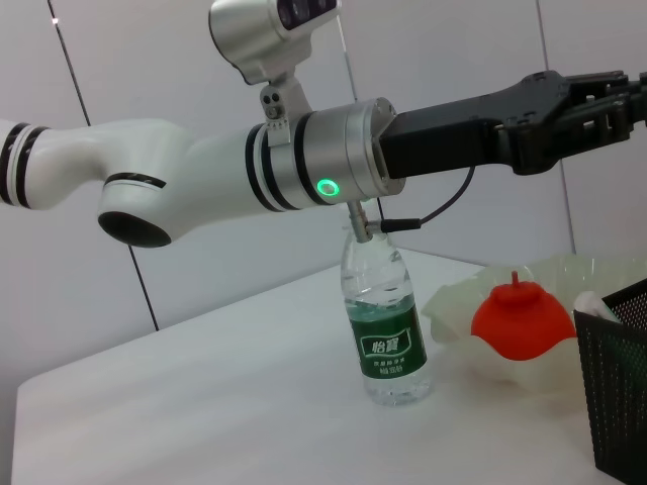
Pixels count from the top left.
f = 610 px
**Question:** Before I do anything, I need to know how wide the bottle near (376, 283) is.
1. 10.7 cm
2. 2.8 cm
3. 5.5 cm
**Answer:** 3

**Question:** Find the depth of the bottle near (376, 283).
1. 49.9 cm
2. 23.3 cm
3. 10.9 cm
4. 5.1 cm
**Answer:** 1

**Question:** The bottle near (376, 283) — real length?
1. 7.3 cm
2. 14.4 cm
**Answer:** 2

